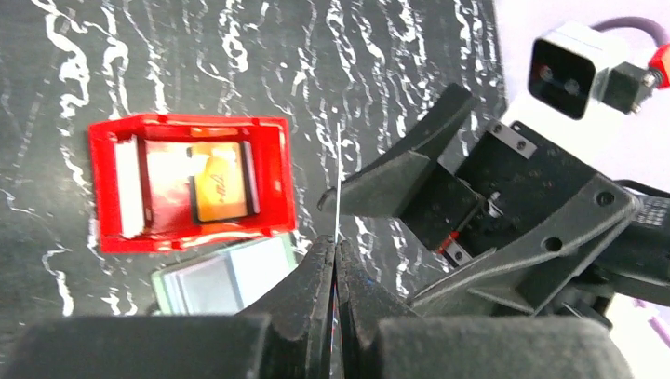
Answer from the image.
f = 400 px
Am I right that pixel (x=452, y=194) is closer to the camera than pixel (x=494, y=47), or not? (yes/no) Yes
Give the depth of pixel (x=406, y=6) relative to the camera. In centimetres, please. Just the number. 64.1
Can you tell me which is farther away, pixel (x=177, y=173) or pixel (x=332, y=154)? pixel (x=332, y=154)
Depth to pixel (x=51, y=222), please. In centimetres, please. Just the number. 37.5
